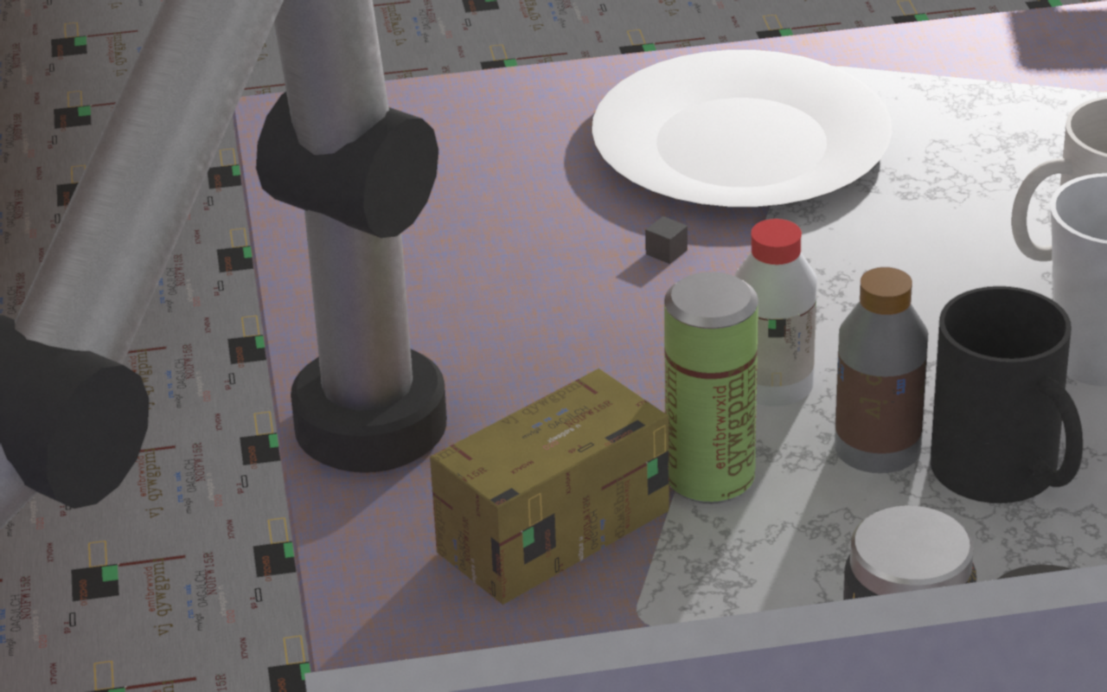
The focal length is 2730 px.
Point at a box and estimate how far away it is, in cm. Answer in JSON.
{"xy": [550, 484], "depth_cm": 151.2}
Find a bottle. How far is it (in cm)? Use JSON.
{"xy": [881, 376], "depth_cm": 157.6}
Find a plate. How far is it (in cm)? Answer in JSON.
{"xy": [742, 128], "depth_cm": 193.0}
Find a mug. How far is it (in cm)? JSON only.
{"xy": [1001, 398], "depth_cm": 154.8}
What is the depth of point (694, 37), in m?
3.926
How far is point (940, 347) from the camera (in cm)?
156.5
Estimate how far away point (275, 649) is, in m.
2.897
